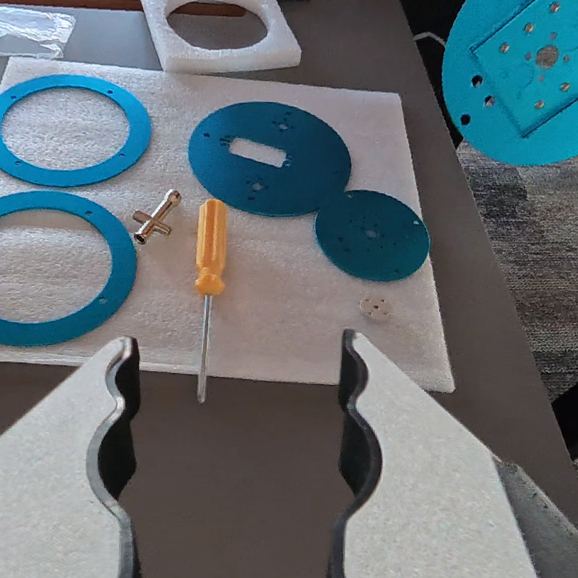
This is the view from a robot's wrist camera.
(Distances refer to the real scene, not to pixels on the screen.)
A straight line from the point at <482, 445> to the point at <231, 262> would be 11.7 inches long.
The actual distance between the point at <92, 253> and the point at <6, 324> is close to 2.8 inches.
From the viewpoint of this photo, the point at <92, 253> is 14.4 inches away.
